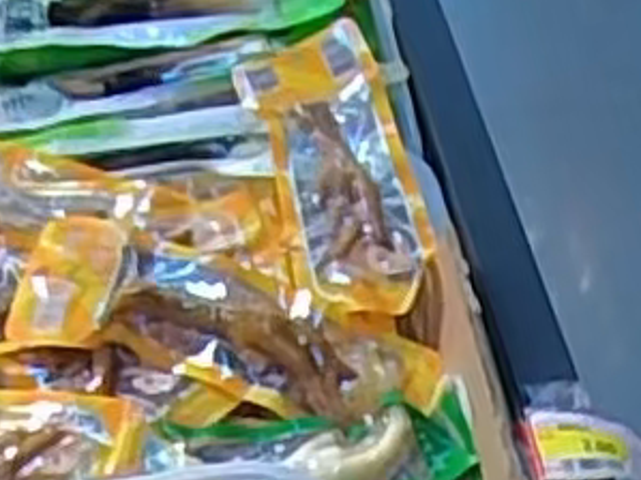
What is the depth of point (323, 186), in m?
0.70
